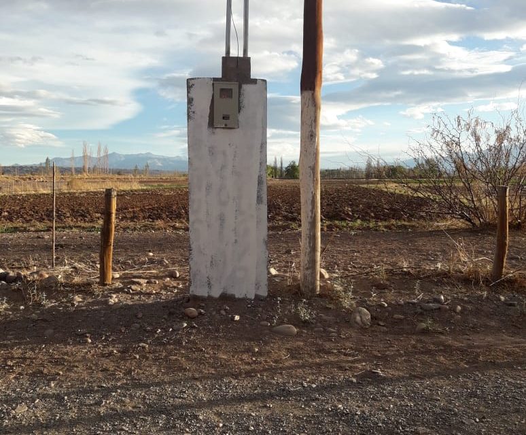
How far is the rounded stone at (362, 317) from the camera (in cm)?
540.2
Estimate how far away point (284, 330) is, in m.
5.09
